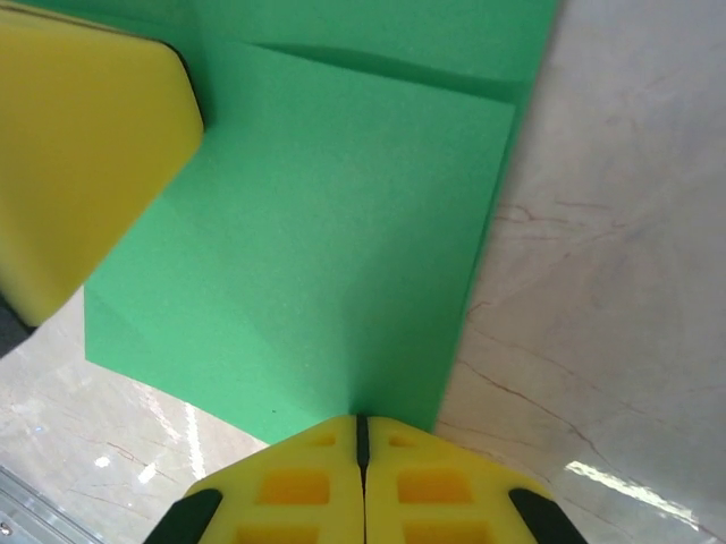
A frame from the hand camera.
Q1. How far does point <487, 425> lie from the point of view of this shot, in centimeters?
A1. approximately 7.8 centimeters

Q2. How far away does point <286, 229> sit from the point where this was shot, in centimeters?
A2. approximately 7.7 centimeters

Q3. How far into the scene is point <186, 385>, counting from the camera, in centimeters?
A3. approximately 11.6 centimeters

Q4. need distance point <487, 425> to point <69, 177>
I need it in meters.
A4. approximately 0.073 meters

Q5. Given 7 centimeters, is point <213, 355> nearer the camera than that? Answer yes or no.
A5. no

